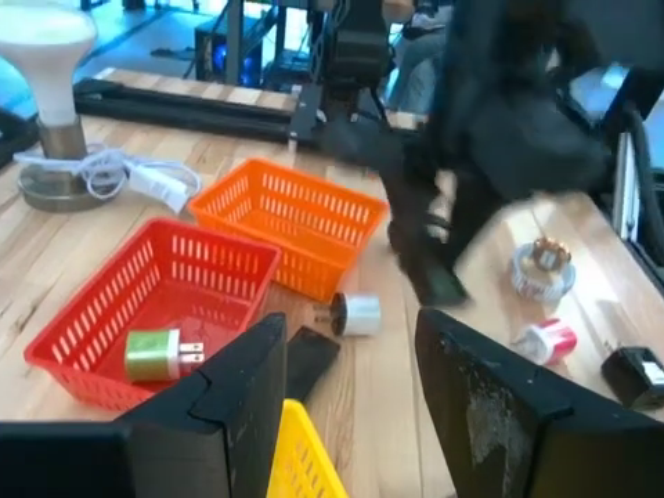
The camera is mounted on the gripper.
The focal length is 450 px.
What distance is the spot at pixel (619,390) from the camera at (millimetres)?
Roughly 356 millimetres.

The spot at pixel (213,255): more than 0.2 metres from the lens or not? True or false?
true

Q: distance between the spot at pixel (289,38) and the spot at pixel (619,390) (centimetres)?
That's roughly 292.7 centimetres.

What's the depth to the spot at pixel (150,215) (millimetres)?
The camera is 454 millimetres from the spot at pixel (150,215).

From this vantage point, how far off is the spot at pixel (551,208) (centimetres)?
About 58.6 centimetres.

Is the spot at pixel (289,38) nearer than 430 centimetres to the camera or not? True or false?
true

